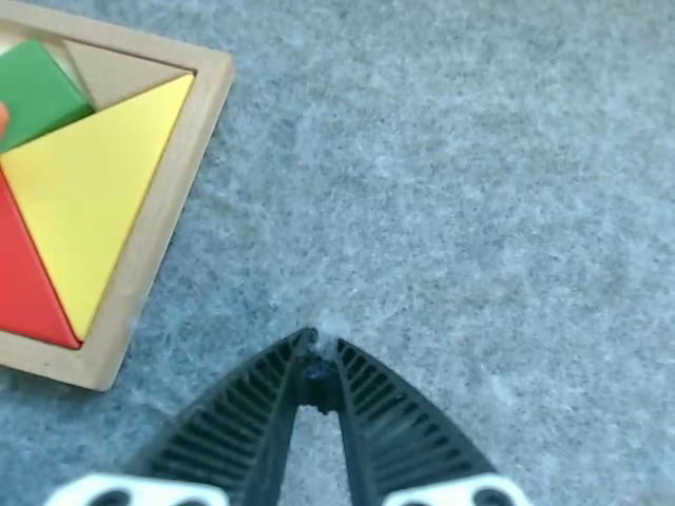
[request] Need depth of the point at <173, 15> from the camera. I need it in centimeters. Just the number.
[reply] 18.7
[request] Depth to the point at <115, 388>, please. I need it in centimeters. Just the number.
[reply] 14.5
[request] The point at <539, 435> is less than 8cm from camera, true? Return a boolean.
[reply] False
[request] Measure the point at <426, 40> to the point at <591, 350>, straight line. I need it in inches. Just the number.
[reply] 5.2
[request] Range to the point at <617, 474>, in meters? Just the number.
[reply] 0.148
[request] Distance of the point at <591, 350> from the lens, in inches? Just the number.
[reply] 6.3
